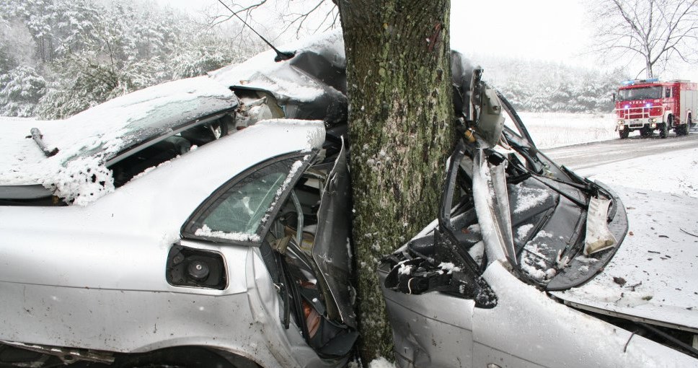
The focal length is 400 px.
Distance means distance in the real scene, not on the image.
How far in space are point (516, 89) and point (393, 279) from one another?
45.5m

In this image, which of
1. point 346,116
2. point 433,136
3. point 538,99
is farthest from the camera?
point 538,99

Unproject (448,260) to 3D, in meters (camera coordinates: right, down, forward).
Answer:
(0.44, 0.34, 1.79)

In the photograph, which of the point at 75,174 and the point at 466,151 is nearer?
the point at 75,174

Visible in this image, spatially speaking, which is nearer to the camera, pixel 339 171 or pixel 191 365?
pixel 191 365

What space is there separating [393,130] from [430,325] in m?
1.02

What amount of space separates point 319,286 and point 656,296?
150cm

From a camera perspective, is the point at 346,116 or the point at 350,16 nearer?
the point at 350,16

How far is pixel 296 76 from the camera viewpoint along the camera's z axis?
2797mm

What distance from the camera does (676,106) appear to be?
17719 millimetres

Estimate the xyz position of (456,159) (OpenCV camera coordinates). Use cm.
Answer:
(60, -14, 226)

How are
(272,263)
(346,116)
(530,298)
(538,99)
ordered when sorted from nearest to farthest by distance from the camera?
(530,298)
(272,263)
(346,116)
(538,99)

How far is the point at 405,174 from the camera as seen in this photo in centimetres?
224

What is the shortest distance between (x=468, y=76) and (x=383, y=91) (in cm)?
77

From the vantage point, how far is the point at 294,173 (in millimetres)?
1917

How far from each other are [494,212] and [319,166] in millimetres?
1032

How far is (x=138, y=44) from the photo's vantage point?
111 feet

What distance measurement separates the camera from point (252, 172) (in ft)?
6.05

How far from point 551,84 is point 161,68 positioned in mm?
40646

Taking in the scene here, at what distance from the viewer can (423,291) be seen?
1.71 m

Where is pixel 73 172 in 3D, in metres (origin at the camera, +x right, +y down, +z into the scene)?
(-1.10, -0.04, 1.61)

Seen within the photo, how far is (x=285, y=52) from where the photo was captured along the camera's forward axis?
9.64 ft

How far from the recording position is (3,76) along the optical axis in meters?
25.6
